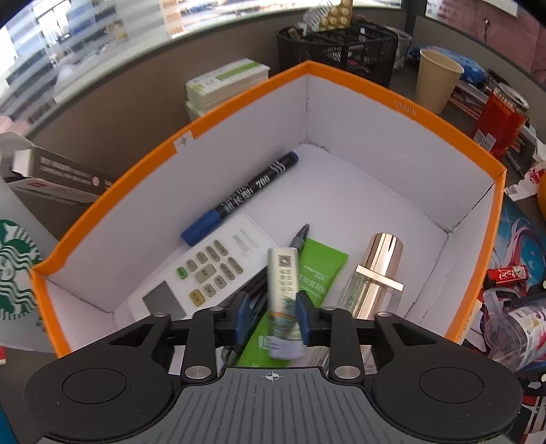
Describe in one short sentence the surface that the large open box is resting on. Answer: The box is resting on a dark, flat surface.
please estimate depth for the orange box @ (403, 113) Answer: 17.7 cm.
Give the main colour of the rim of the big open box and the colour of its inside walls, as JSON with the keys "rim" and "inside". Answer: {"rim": "orange", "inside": "white"}
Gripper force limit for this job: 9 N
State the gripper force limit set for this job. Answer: 9 N
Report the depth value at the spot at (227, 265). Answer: 20.2 cm.
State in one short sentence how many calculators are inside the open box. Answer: There is one calculator inside the open box.
